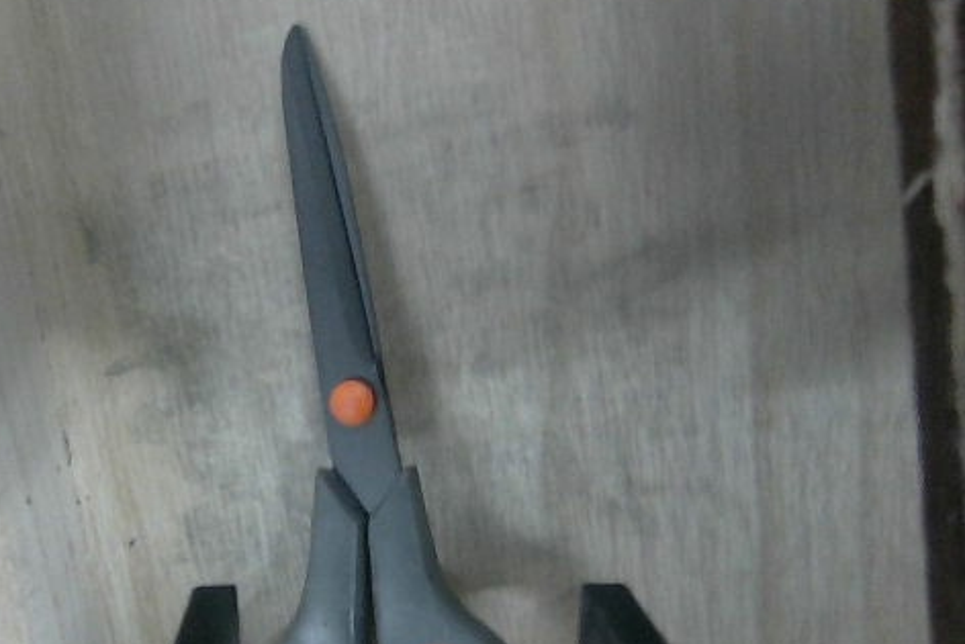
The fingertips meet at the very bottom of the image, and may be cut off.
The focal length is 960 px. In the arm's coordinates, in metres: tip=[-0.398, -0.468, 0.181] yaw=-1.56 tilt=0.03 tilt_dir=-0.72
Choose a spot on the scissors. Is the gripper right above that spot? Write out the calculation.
Scissors: at (350, 403)
Going straight down, the gripper lands at: (396, 527)
Offset right in the image ~ -0.010 m
Offset up in the image ~ 0.027 m
Image right, in the arm's axes = (cos(yaw), sin(yaw)) = (cos(-1.56), sin(-1.56)) = (0.011, -1.000)
Image up, in the arm's axes = (-sin(yaw), cos(yaw)) = (1.000, 0.011)
Move = offset right * image right + offset up * image up = -0.010 * (0.011, -1.000) + 0.027 * (1.000, 0.011) = (0.027, 0.010) m
New position = tip + move = (-0.398, -0.468) + (0.027, 0.010) = (-0.371, -0.458) m
Distance to move = sqrt(0.027**2 + 0.010**2) = 0.029 m
Lined up (within 0.02 m)? 0.029 >= 0.02, so no
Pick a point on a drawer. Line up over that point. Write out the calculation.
Drawer: at (694, 270)
Going straight down, the gripper lands at: (396, 527)
Offset right in the image ~ 0.067 m
Offset up in the image ~ 0.054 m
Image right, in the arm's axes = (cos(yaw), sin(yaw)) = (cos(-1.56), sin(-1.56)) = (0.011, -1.000)
Image up, in the arm's axes = (-sin(yaw), cos(yaw)) = (1.000, 0.011)
Move = offset right * image right + offset up * image up = 0.067 * (0.011, -1.000) + 0.054 * (1.000, 0.011) = (0.055, -0.066) m
New position = tip + move = (-0.398, -0.468) + (0.055, -0.066) = (-0.343, -0.534) m
Distance to move = sqrt(0.055**2 + (-0.066)**2) = 0.086 m
Lined up before moving (within 0.02 m)? 0.086 >= 0.02, so no
